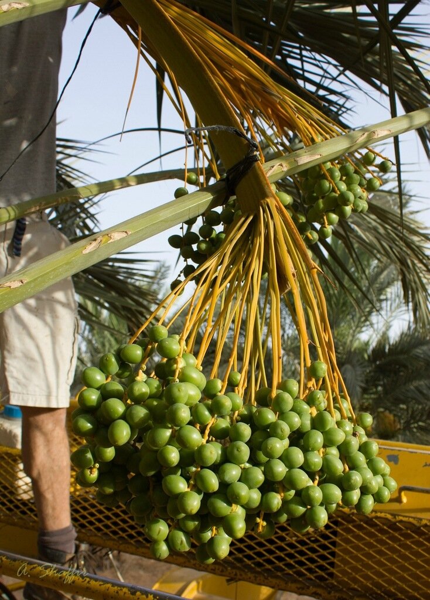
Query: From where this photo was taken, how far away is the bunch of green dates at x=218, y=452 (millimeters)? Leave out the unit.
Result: 1074
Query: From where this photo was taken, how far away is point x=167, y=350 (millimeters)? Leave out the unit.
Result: 1083
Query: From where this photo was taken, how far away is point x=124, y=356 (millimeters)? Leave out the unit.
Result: 1109
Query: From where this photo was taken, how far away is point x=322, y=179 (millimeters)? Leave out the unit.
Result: 1346
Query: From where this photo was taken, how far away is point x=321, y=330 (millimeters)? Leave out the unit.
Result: 1167
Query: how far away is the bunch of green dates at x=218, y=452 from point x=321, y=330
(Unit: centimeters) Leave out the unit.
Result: 20.8
